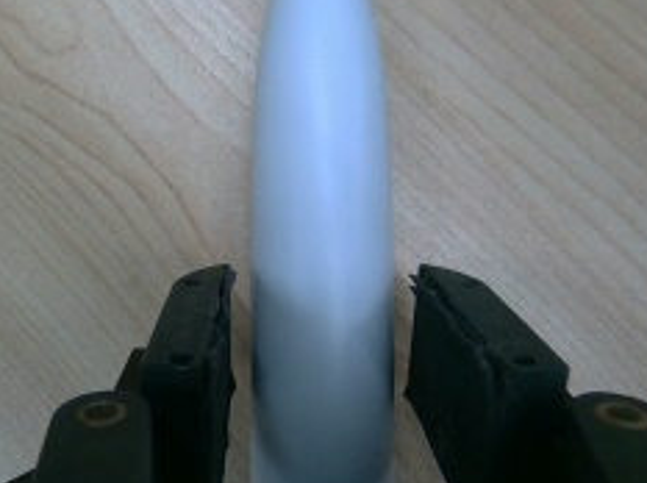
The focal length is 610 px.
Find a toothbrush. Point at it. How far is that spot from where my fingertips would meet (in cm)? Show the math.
Where the fingertips would meet: at (318, 309), depth ~ 11.2 cm
Toothbrush: at (323, 253), depth ~ 8.8 cm
Ahead = object depth - fingertip depth = 8.8 - 11.2 = -2.4 cm
Right of the fingertips ~ -0.1 cm
Down from the fingertips ~ -0.9 cm
Straight-line distance = sqrt(ahead**2 + right**2 + down**2) = sqrt((-2.4)**2 + (-0.1)**2 + (-0.9)**2) = 2.6 cm
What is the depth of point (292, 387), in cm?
8.9
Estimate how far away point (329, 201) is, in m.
0.089
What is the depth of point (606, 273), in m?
0.117
